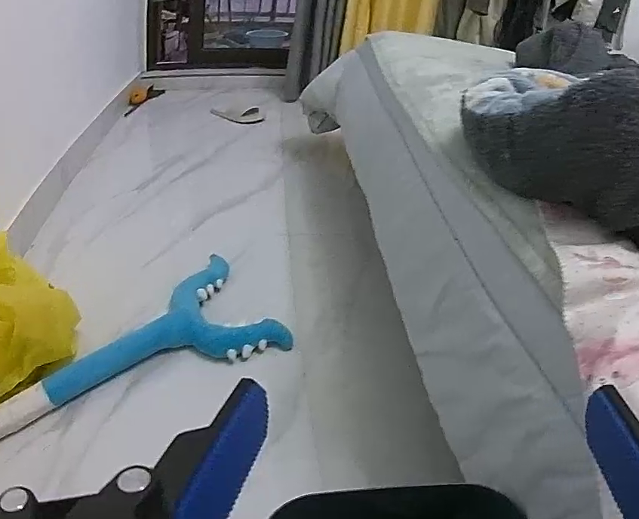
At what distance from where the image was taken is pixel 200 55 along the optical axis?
6.894 feet

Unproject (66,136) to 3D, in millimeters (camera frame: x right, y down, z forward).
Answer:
(-815, -372, 1275)

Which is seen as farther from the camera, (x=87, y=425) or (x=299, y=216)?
(x=299, y=216)

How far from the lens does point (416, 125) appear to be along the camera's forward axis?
2.163 feet

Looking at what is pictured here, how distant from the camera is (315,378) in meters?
0.782

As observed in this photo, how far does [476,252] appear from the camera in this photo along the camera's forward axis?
454mm

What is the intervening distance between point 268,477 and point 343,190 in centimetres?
85.9

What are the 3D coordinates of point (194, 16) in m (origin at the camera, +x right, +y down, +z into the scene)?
(-0.661, -1.149, 1.979)

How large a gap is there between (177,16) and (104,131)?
0.824 metres

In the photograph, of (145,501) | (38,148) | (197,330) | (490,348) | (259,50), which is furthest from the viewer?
(259,50)

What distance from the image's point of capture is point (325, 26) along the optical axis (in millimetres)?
1734

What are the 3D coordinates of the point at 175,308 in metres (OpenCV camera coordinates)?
(-0.276, 0.091, 0.851)

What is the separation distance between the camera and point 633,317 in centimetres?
27.8

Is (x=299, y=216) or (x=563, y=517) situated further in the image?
(x=299, y=216)

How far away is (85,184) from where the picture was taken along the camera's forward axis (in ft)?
4.221

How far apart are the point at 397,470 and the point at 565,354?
425 millimetres

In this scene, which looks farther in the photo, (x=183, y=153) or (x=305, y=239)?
(x=183, y=153)

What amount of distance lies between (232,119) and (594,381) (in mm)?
1655

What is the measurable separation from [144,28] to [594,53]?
1.954 meters

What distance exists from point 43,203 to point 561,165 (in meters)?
1.241

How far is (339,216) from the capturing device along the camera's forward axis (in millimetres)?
1197

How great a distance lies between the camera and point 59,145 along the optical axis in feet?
4.021

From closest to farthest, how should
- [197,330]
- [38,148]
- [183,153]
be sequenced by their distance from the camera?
[197,330]
[38,148]
[183,153]
